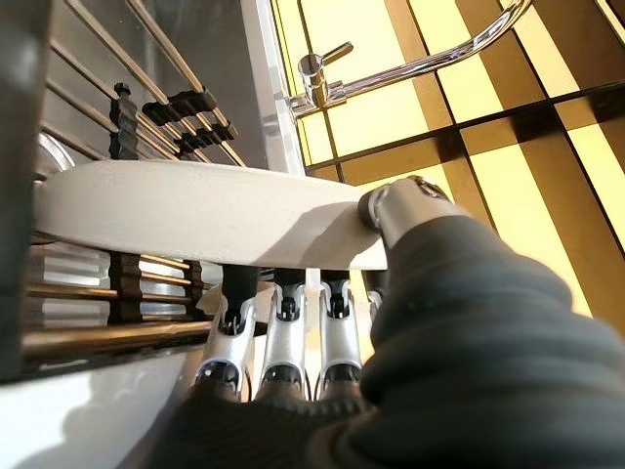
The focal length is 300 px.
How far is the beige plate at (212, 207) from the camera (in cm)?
9.8
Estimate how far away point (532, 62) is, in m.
0.58
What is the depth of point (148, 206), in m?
0.10
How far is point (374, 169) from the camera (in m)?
0.59
